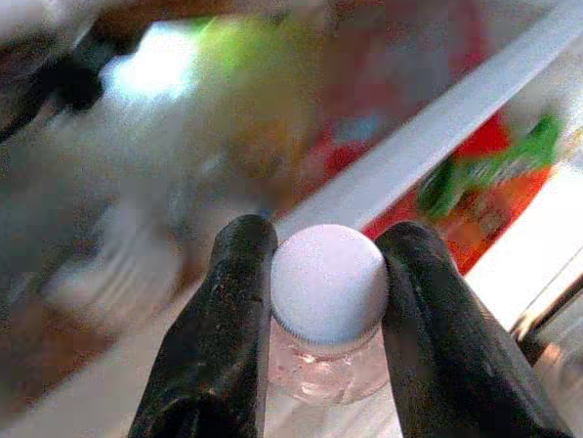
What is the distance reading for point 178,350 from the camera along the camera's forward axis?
6.0 centimetres

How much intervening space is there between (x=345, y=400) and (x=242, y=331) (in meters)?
0.060

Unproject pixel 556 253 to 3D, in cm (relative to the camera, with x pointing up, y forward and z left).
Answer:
(-4.8, 53.7, -36.3)

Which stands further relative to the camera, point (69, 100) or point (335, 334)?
point (69, 100)

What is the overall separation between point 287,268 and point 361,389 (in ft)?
0.141

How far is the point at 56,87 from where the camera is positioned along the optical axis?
0.288 meters

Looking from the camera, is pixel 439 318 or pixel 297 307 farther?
pixel 297 307

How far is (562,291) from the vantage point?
22.57 inches

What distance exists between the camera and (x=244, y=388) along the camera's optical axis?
0.186 ft

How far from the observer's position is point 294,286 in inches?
3.41

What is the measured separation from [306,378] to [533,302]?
0.656 metres

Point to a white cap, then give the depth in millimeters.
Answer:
(329, 284), 86 millimeters

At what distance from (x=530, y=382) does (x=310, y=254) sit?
48 mm

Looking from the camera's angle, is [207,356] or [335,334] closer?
[207,356]

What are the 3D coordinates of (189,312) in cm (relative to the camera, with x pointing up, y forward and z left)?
(-1.6, 6.7, 1.7)

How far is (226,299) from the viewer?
67mm

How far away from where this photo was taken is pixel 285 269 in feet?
0.291

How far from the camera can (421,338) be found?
0.213 ft
